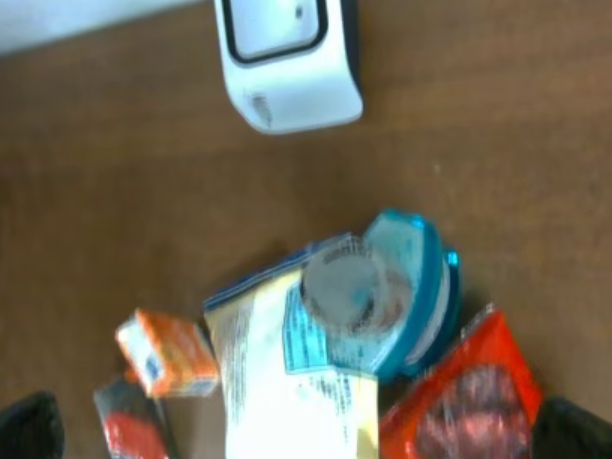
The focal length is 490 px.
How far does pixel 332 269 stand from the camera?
15.9cm

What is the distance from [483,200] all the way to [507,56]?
100 mm

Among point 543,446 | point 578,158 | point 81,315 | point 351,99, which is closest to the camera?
point 543,446

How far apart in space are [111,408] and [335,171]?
0.24m

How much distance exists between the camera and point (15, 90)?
54.2 centimetres

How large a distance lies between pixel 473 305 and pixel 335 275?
0.581 ft

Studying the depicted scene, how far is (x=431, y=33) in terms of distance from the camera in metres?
0.35

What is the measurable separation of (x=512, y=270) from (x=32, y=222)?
445 mm

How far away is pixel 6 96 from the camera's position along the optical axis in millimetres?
546

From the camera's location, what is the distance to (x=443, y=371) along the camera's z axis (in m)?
0.28

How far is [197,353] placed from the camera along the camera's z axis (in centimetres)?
33.4

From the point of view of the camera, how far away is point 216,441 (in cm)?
35.5

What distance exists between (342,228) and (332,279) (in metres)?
0.19

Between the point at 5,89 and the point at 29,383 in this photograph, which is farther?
the point at 5,89

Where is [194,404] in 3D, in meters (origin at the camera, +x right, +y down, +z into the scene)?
(-0.086, 0.135, 0.369)

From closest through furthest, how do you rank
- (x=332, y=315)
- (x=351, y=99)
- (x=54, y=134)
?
(x=332, y=315)
(x=351, y=99)
(x=54, y=134)

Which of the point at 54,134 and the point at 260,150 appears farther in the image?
the point at 54,134

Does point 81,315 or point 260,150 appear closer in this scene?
point 260,150

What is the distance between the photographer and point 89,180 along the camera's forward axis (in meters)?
0.46

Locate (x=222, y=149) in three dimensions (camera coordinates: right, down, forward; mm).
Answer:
(-70, -67, 407)

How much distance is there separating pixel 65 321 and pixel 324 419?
0.946 ft

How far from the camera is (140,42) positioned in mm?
475

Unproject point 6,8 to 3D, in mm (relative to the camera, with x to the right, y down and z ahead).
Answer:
(-303, -224, 485)
